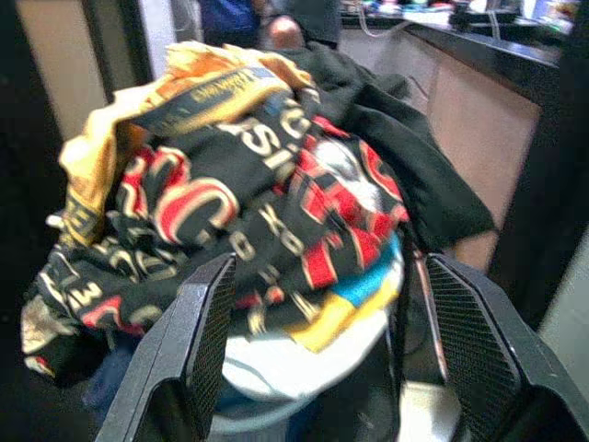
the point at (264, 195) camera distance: 0.27 m
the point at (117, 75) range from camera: 1.07 m
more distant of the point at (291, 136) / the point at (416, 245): The point at (416, 245)
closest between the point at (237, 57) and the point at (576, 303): The point at (237, 57)
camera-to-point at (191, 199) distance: 0.27 m
